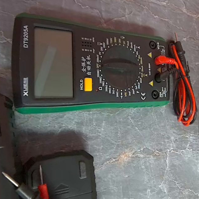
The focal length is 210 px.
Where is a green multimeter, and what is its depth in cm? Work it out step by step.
Position in the image: (90, 63)
Endpoints: (11, 63), (157, 60)
Size in pixels = sqrt((157 - 11)**2 + (63 - 60)**2) = 146 px
Real size ~ 15.0 cm
Depth = focal length * real size / size in pixels = 210 * 15.0 / 146 = 21.6 cm
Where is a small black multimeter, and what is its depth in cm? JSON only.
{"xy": [64, 189], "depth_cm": 18.4}
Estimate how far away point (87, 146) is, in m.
0.230
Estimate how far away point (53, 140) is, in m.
0.215
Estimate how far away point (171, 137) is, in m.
0.278
